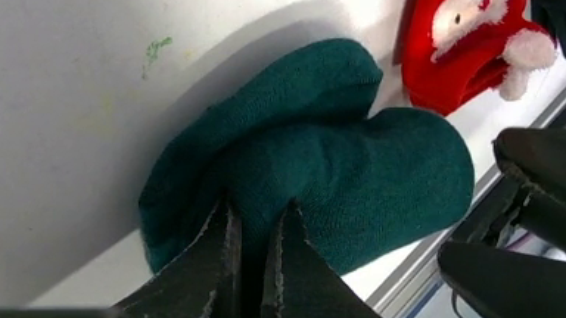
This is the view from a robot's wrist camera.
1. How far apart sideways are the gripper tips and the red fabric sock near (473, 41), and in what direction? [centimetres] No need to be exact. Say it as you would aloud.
Right eight centimetres.
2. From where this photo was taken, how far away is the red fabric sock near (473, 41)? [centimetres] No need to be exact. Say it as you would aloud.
Twenty-two centimetres.
